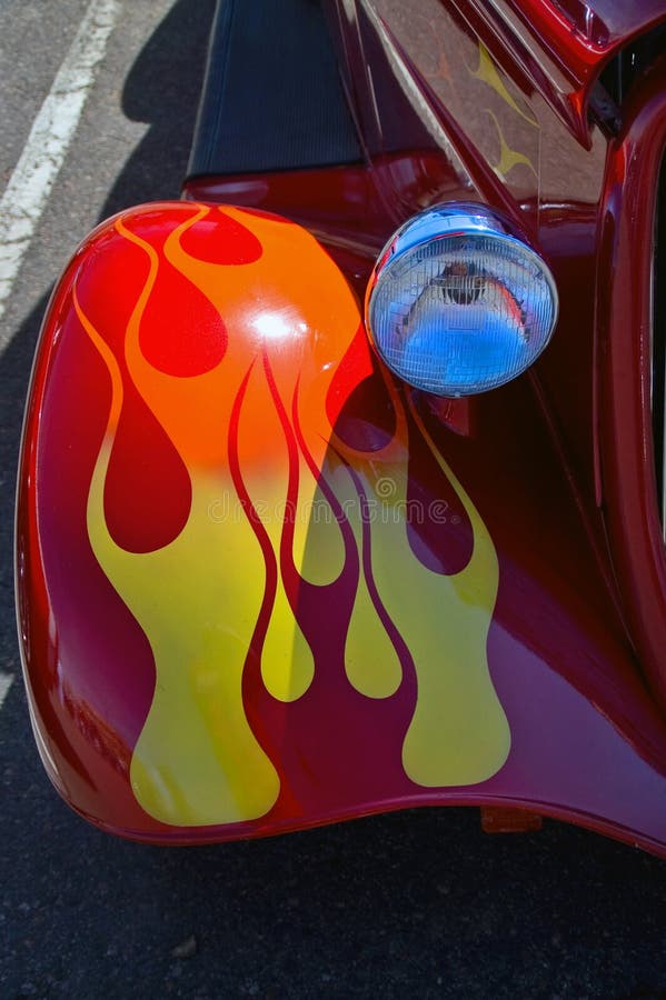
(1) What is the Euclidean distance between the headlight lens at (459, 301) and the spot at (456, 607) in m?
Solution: 0.31
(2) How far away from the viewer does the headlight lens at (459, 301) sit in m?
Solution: 1.46
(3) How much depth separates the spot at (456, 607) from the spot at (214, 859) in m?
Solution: 0.28
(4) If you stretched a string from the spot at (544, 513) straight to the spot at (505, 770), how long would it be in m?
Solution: 0.28
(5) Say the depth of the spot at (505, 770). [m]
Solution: 1.50
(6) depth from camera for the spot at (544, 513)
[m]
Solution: 1.61
